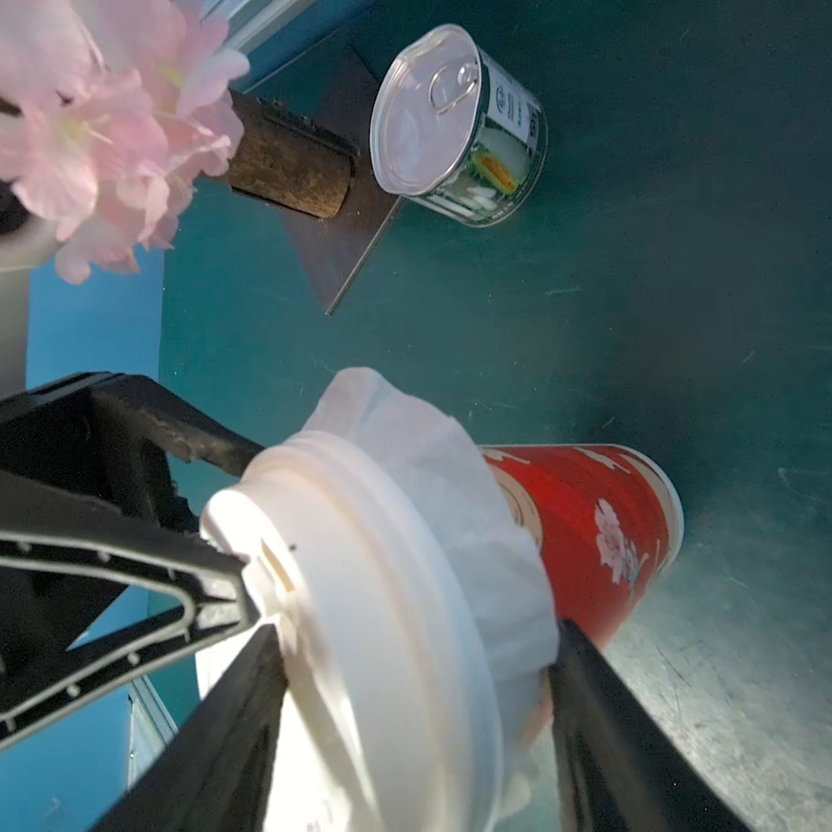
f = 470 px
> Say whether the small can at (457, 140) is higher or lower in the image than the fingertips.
higher
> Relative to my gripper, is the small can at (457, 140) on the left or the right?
right
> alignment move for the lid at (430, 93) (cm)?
1.1 centimetres right; 11.1 centimetres up
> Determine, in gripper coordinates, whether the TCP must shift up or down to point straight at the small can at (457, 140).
up
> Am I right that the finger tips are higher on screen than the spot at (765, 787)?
yes
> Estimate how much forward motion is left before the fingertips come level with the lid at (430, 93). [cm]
21.3 centimetres
